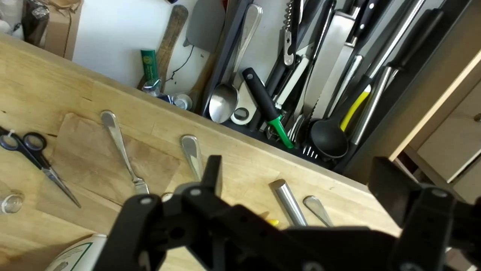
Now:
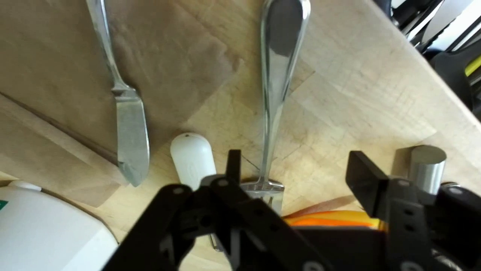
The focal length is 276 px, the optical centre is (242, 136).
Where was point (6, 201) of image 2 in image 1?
[91, 243]
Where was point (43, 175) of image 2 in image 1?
[107, 227]
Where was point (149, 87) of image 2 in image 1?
[147, 177]
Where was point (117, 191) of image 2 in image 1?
hidden
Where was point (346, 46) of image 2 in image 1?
[217, 147]
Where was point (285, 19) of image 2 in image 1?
[189, 144]
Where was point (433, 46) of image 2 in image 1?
[313, 117]
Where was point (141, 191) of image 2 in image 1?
hidden
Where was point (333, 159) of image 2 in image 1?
[241, 194]
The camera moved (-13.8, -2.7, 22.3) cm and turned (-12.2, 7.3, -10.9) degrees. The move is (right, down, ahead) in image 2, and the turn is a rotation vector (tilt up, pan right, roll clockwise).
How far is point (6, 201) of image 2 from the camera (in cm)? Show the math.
Match in image 1: (91, 243)
Lens distortion: small
Without the rotation = (91, 243) rotated by (12.2, -7.3, 10.9) degrees = (38, 152)
Shift in y = 152 - 201 = -49 px
Pixels from centre = 152 - 136 = 16 px
Depth = (focal length × move down - pixels from centre × move ahead) / shift = (276 × (-2.7) - 16 × 22.3) / (-49) = (-745.2 - 356.8) / (-49) = -1102 / (-49) = 22.5 cm
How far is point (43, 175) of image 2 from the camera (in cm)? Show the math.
Match in image 1: (107, 227)
Lens distortion: small
Without the rotation = (107, 227) rotated by (12.2, -7.3, 10.9) degrees = (56, 139)
Shift in y = 139 - 175 = -36 px
Pixels from centre = 139 - 136 = 3 px
Depth = (focal length × move down - pixels from centre × move ahead) / shift = (276 × (-2.7) - 3 × 22.3) / (-36) = (-745.2 - 66.9) / (-36) = -812.1 / (-36) = 22.6 cm
